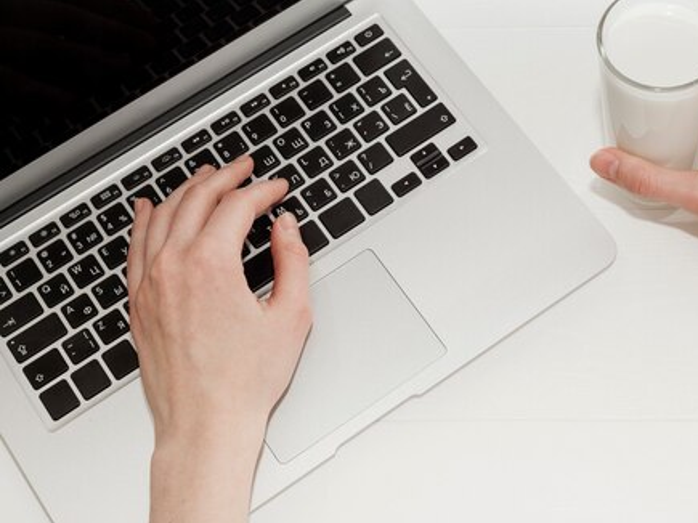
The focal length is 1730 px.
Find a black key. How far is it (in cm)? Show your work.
Position in the image: (421, 130)
Edges: (390, 146), (451, 114)
Size in the image = √((451 − 390)² + (146 − 114)²) = 69 px
Real size ≈ 3.7 cm
Distance = focal length × real size / size in the image = 1730 × 3.7 / 69 = 92.8 cm
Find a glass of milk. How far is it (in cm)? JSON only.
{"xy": [661, 72], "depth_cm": 86.8}
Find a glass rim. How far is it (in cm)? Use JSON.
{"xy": [647, 85], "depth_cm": 85.7}
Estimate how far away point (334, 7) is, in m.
0.97
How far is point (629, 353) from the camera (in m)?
0.91
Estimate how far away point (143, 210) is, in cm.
91.9
